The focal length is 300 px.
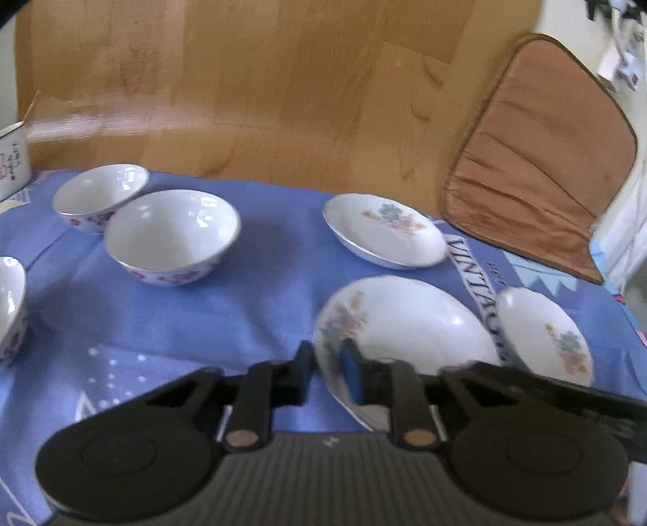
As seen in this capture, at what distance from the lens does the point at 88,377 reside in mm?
116

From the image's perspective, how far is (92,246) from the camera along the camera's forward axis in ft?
0.590

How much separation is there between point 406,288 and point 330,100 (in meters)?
0.239

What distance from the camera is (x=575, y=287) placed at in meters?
0.308

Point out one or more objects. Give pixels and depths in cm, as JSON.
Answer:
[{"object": "blue tablecloth", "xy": [263, 291], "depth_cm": 19.1}, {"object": "wooden board", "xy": [242, 101], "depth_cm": 29.5}, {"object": "brown cushion", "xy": [538, 161], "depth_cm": 32.4}]

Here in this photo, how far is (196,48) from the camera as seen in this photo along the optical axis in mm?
244

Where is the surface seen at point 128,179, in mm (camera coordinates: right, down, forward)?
(-176, -85, 208)

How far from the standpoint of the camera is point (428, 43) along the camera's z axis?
24.8 cm

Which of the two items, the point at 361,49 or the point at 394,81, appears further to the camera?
the point at 394,81

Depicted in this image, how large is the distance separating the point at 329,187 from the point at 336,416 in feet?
0.941

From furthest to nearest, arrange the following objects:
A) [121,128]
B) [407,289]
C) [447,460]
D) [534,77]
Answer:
[121,128]
[534,77]
[407,289]
[447,460]

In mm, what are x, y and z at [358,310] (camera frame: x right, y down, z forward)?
(17, 20, 184)

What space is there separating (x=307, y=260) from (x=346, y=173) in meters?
0.178

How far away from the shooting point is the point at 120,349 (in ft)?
0.442

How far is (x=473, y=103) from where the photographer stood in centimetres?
29.5

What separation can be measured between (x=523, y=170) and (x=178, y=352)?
17.35 inches

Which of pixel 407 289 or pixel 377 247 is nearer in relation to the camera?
pixel 407 289

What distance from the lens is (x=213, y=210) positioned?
0.631ft
